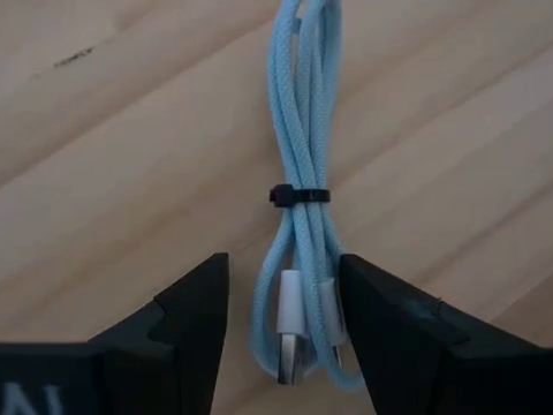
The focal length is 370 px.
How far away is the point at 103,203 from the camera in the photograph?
0.342 feet

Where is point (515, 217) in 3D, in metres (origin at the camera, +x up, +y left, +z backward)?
(-0.003, -0.072, -0.116)

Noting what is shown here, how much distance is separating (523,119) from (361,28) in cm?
5.8

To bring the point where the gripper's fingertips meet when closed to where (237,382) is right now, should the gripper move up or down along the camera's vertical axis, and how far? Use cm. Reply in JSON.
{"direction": "down", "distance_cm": 2.9}

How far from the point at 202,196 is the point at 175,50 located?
45 millimetres

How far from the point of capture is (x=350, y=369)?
10.6 cm

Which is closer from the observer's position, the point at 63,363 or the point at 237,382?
the point at 63,363

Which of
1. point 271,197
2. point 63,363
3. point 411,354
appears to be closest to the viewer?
point 63,363

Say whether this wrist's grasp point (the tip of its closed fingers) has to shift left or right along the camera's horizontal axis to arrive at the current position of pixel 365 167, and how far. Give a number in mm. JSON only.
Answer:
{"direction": "right", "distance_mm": 22}

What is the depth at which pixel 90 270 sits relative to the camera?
0.102 metres

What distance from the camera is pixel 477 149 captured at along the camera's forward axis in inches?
4.60

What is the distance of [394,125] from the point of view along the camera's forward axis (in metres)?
0.115

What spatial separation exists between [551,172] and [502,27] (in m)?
0.048

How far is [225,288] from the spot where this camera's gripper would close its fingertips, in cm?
2.4

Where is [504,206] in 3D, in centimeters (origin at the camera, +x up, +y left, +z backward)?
(0.0, -6.9, -11.6)

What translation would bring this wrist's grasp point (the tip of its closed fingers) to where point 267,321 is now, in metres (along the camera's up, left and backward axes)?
(-0.011, 0.006, 0.007)

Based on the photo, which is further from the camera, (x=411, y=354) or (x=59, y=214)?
(x=59, y=214)

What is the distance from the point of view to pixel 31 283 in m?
0.101

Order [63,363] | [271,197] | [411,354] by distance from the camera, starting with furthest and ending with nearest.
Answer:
[271,197], [411,354], [63,363]

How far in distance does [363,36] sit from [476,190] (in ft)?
0.191

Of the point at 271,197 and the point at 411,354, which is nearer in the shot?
the point at 411,354

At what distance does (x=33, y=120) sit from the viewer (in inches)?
4.11

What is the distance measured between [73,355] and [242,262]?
0.074 meters

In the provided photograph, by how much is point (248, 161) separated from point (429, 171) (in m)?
0.054

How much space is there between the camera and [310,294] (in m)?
0.095

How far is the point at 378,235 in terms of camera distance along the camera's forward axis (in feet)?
0.366

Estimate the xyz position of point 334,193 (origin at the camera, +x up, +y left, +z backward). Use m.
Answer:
(0.004, -0.017, -0.111)
